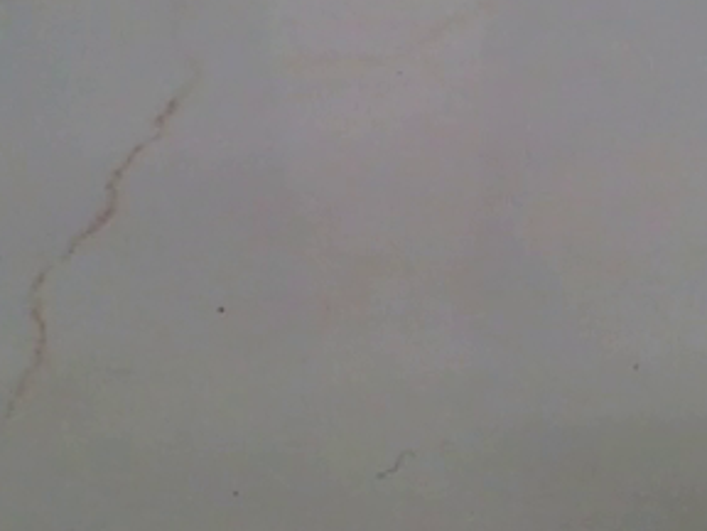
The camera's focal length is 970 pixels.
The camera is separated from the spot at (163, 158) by 24 centimeters.
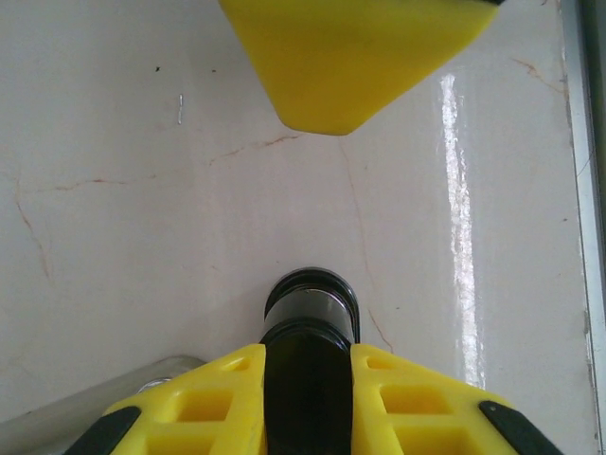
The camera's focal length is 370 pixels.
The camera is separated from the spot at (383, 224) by 15 centimeters.
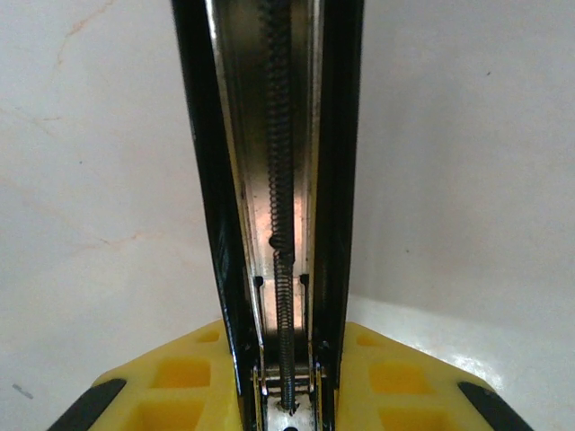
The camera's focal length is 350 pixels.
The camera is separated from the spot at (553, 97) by 8 centimeters.
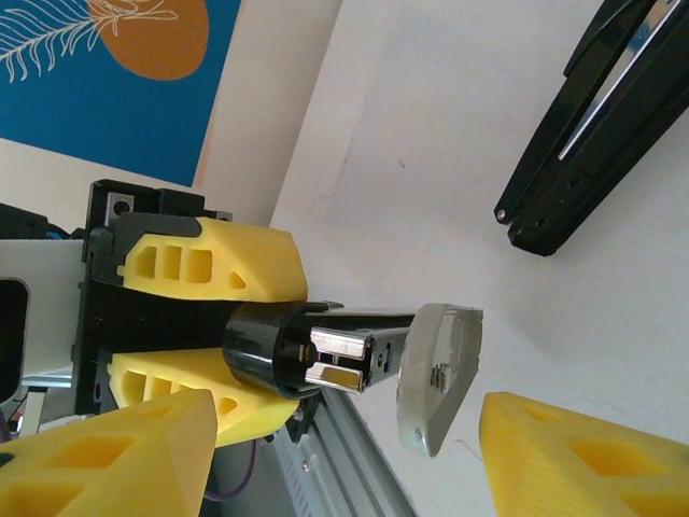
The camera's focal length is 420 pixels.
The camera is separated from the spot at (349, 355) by 11 centimeters.
